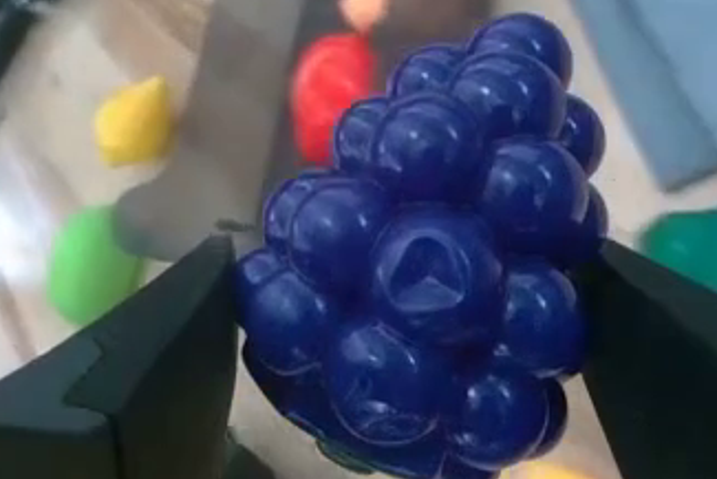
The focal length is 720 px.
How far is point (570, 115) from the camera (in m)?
0.100
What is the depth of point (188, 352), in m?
0.077
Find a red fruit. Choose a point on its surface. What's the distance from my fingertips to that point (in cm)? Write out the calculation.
Where the fingertips would meet: at (405, 259), depth ≈ 10.9 cm
Red fruit: at (336, 71), depth ≈ 29.6 cm
Ahead = object depth − fingertip depth = 29.6 − 10.9 = 18.7 cm
Right of the fingertips ≈ -1.0 cm
Down from the fingertips ≈ -4.5 cm
Distance = √(ahead² + right² + down²) = √(18.7² + (-1.0)² + (-4.5)²) = 19.3 cm
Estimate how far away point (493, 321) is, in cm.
8.2
